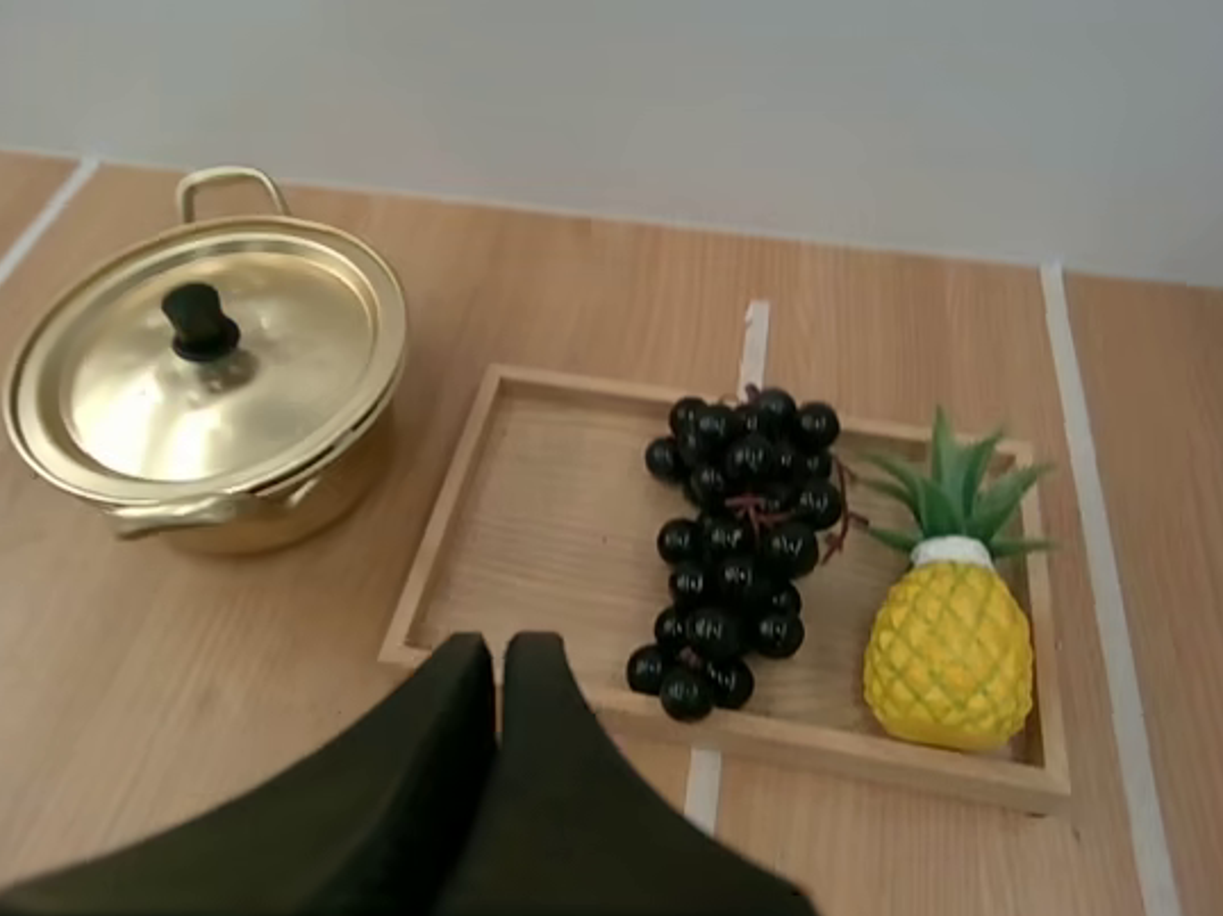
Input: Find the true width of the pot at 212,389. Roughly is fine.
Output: About 17 cm.
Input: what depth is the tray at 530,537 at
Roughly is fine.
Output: About 40 cm.
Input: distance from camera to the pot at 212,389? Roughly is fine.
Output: About 37 cm.
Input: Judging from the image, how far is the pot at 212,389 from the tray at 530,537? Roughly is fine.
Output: About 15 cm.
